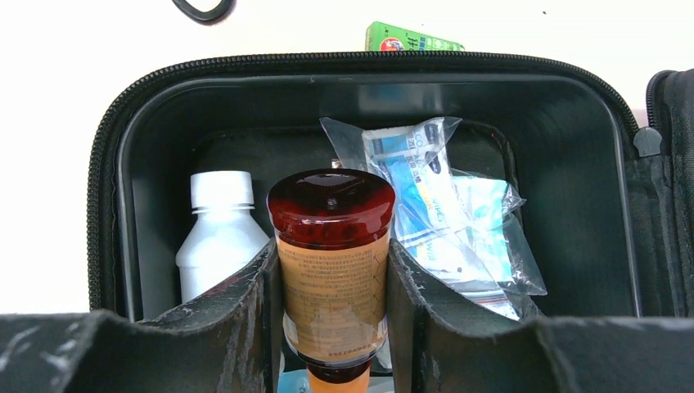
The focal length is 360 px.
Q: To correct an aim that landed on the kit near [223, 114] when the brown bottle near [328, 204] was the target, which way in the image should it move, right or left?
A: right
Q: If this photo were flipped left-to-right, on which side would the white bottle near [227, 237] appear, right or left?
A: right
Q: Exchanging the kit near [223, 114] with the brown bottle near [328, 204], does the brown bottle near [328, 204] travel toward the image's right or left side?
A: left
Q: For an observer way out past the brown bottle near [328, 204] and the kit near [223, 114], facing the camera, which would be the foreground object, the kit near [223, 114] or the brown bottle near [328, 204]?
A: the kit
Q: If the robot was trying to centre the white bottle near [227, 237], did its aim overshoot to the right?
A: yes
